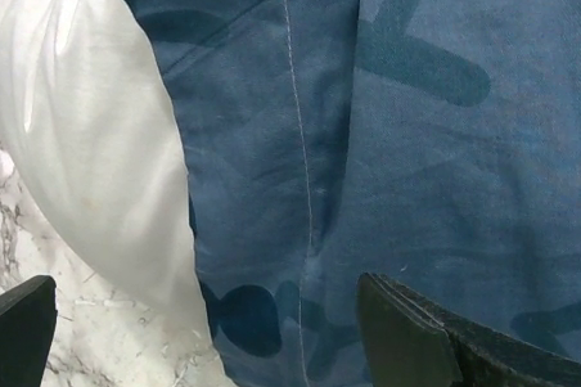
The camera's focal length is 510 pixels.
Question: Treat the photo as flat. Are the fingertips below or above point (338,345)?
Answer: above

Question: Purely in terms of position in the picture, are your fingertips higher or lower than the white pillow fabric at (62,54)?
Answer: lower

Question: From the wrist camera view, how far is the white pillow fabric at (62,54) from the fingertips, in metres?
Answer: ~0.111 m

